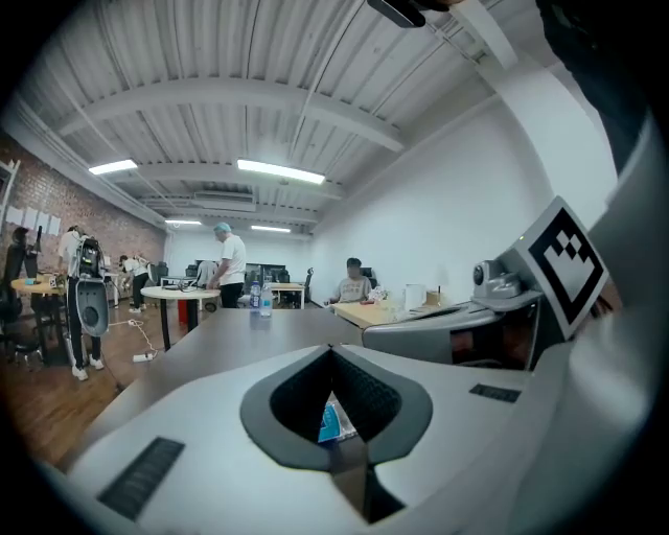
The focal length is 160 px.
pixel <236, 253> depth (from camera) - 1.86 m
pixel <251, 243> depth (from camera) - 4.93 m
pixel <239, 143> depth (from camera) - 1.95 m
pixel <323, 324> depth (from camera) - 0.85 m
pixel <224, 369> depth (from camera) - 0.34 m
pixel <401, 168> depth (from camera) - 1.98 m
depth reading for pixel <469, 281> - 1.21 m
pixel <251, 243> to pixel <469, 281> dist - 5.55 m
